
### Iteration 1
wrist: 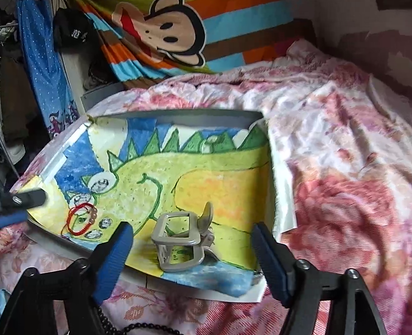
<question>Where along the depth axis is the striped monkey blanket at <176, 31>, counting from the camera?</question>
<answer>118 cm</answer>
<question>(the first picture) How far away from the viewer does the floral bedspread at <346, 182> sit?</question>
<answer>20 cm</answer>

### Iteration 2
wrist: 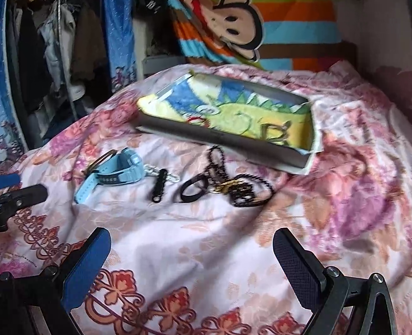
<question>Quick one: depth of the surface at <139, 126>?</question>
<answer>39 cm</answer>
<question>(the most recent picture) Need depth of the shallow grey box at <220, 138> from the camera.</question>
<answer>33 cm</answer>
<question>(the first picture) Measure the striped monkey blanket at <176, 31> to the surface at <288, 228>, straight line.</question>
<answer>151 cm</answer>
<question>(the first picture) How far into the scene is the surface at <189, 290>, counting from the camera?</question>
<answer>15 cm</answer>
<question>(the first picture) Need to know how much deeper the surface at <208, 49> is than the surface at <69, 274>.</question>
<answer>121 cm</answer>
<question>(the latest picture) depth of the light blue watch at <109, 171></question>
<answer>26 cm</answer>
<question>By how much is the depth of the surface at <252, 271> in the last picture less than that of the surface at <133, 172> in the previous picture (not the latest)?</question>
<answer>13 cm</answer>
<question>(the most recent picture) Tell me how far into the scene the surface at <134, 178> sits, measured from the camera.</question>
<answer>25 cm</answer>
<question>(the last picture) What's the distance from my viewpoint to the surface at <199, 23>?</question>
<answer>123 cm</answer>
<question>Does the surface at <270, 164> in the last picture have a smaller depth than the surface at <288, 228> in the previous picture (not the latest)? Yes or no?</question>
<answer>no</answer>
